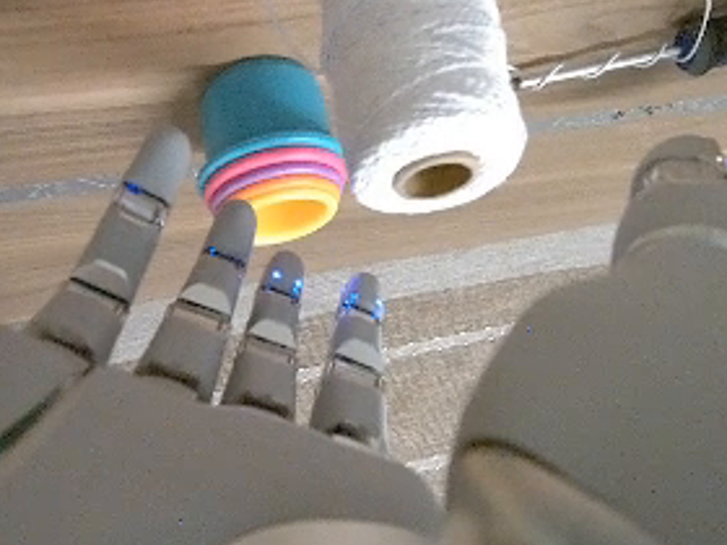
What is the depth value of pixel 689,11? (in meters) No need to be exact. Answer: 0.31 meters
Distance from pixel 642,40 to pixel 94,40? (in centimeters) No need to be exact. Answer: 28 centimeters
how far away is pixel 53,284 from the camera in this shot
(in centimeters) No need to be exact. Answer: 42 centimeters
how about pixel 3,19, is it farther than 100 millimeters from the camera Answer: yes
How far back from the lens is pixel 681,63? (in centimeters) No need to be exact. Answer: 33 centimeters
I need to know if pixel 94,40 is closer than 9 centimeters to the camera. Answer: no
